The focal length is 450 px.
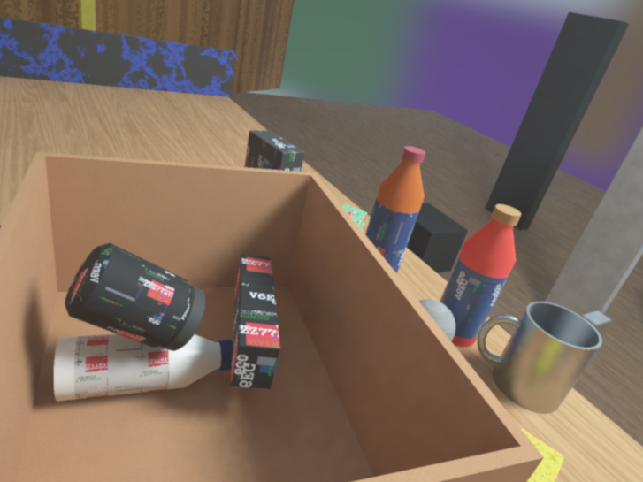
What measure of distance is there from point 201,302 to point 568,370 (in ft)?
1.295

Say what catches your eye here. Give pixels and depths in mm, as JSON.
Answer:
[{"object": "jar", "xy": [135, 299], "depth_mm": 355}, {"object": "mug", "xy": [541, 356], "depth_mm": 496}, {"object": "box", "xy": [255, 325], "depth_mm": 412}, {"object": "bottle", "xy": [480, 274], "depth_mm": 551}]

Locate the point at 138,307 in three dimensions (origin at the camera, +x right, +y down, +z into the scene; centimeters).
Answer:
(-14.5, 5.2, 35.6)

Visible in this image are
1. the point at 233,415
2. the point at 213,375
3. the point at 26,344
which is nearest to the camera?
the point at 26,344

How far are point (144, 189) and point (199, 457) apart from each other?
282mm

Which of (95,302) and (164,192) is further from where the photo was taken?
(164,192)

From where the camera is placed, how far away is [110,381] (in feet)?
1.289

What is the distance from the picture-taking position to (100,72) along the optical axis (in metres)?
1.306

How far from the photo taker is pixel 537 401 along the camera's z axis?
0.516m

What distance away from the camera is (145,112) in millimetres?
1189

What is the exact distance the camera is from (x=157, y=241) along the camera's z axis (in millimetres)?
535

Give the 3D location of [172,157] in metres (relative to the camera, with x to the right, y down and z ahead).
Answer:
(-0.315, -0.176, 0.961)

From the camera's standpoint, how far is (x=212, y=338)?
0.514 meters

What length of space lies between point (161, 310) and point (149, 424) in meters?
0.116

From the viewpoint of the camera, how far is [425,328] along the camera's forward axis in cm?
33.7

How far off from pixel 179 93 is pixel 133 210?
1048 millimetres

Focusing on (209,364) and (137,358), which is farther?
(209,364)

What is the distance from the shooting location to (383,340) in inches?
15.48
